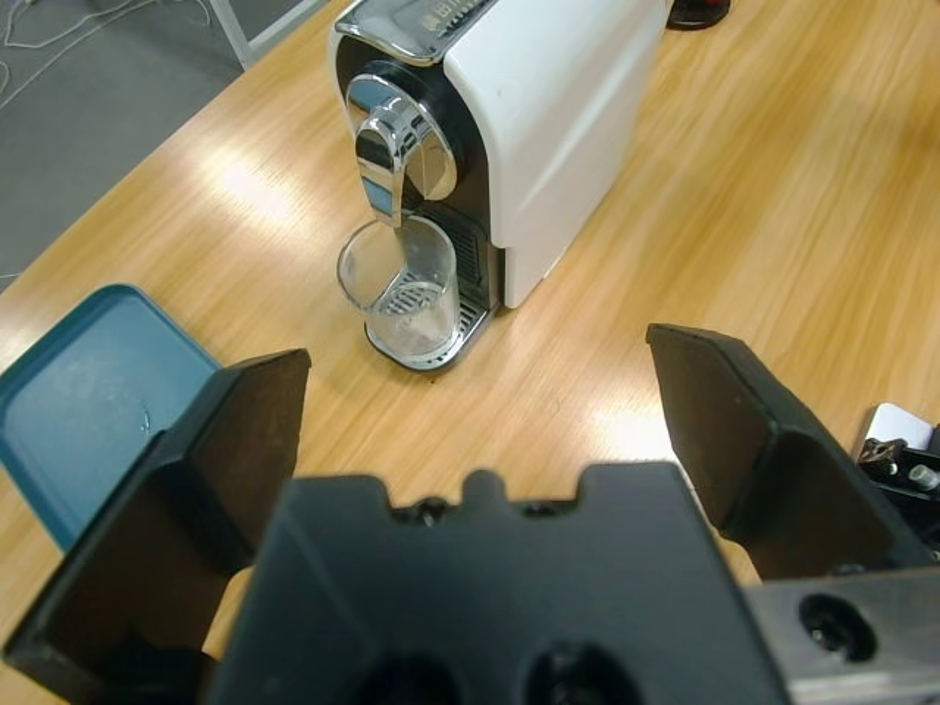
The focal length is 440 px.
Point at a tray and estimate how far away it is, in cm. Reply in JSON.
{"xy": [87, 389], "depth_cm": 35.9}
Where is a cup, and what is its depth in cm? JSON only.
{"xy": [398, 279], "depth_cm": 35.0}
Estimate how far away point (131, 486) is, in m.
0.068
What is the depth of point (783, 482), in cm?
7.7
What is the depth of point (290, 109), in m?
0.459
